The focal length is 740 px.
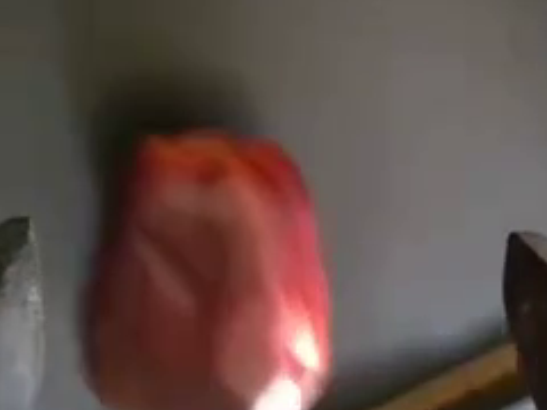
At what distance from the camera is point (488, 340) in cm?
26.7

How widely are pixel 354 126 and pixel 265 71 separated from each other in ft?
0.106

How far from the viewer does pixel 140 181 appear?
0.173 m

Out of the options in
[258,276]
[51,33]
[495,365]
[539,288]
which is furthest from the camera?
[495,365]

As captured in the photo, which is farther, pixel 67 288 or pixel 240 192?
pixel 67 288

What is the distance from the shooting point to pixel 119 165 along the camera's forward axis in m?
0.210

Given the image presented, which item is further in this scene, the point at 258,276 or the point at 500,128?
the point at 500,128

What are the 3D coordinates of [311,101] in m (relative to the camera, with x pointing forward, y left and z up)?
(0.211, -0.011, 0.030)

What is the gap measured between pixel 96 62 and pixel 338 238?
9.2 cm

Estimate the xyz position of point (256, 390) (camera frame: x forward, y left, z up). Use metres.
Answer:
(0.165, 0.004, -0.040)

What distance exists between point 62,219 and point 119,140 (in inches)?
1.18

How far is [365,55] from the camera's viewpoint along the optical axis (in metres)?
0.208

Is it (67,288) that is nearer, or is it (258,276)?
(258,276)

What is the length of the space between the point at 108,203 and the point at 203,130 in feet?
0.116

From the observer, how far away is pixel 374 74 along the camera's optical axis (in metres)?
0.211

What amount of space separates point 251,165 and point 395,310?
0.104 meters

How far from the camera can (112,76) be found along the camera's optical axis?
19.7 cm

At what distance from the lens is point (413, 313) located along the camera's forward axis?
25.5cm

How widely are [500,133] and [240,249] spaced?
0.105m

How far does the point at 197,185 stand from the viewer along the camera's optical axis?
0.167 meters

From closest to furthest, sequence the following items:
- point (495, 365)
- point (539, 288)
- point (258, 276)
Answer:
1. point (539, 288)
2. point (258, 276)
3. point (495, 365)

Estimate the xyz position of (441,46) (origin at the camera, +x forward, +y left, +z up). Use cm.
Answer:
(21.1, -4.8, 4.6)

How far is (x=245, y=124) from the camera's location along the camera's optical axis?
21.1 cm
